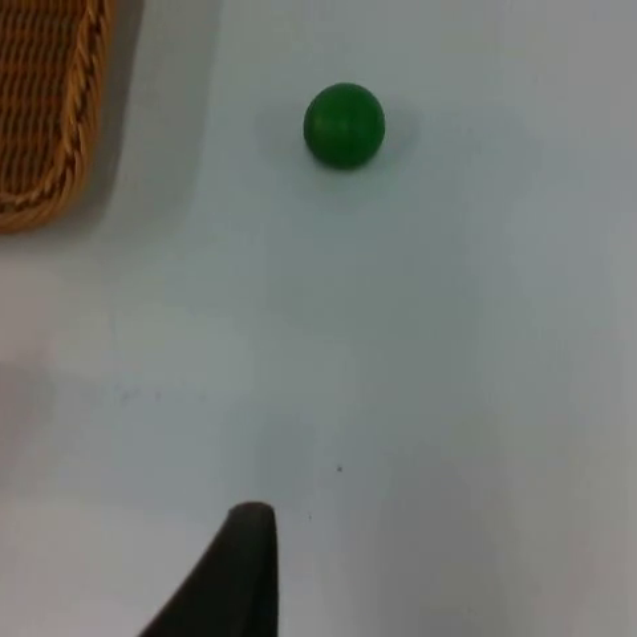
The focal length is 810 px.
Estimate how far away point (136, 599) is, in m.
0.369
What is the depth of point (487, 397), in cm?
40.2
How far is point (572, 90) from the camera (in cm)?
47.2
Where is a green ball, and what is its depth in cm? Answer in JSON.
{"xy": [344, 118], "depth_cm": 42.2}
